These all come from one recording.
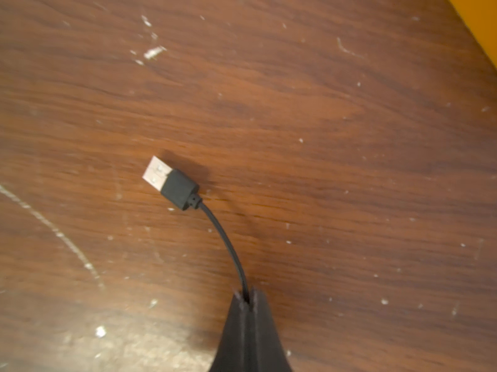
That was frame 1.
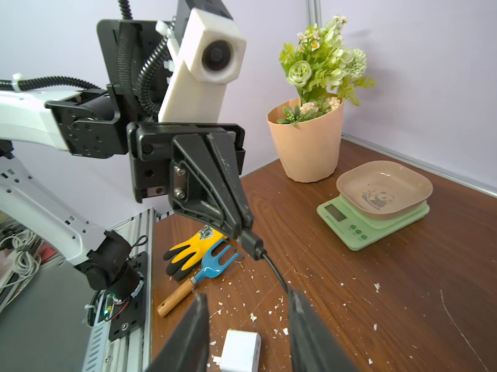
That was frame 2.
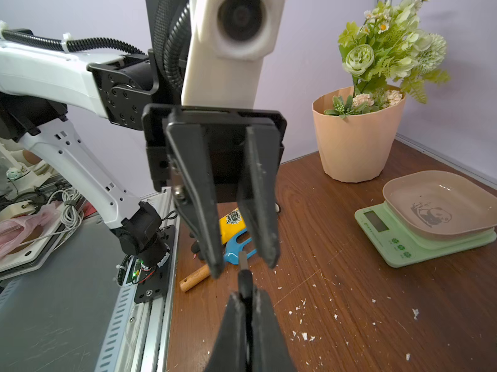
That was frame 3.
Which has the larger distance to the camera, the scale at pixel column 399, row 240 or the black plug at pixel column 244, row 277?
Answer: scale
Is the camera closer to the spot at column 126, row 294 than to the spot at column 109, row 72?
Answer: No.
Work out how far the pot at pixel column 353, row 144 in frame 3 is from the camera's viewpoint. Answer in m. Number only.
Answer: 0.481
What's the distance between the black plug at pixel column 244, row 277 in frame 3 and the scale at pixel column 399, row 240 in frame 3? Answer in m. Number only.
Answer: 0.405
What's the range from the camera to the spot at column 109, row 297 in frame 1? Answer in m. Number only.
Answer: 0.099
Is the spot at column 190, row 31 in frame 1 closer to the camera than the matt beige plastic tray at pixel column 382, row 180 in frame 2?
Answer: Yes.
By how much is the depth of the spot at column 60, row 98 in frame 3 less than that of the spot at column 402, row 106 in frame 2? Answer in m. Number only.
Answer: 0.304
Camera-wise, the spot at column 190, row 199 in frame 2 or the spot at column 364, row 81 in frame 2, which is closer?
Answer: spot at column 190, row 199 in frame 2
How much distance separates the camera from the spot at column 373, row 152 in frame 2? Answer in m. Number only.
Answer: 0.644
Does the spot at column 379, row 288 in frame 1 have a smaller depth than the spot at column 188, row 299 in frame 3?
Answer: Yes.
